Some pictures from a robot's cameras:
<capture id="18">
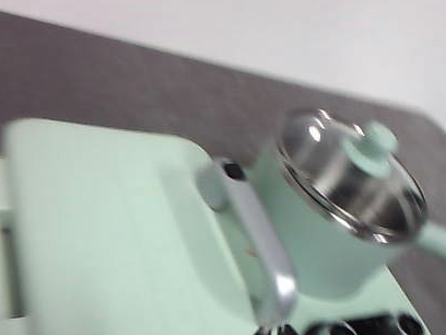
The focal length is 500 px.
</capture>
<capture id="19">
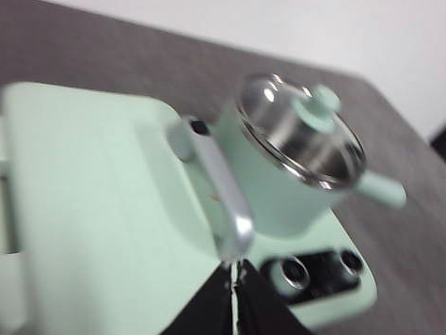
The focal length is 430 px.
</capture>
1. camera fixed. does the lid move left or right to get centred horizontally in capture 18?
left
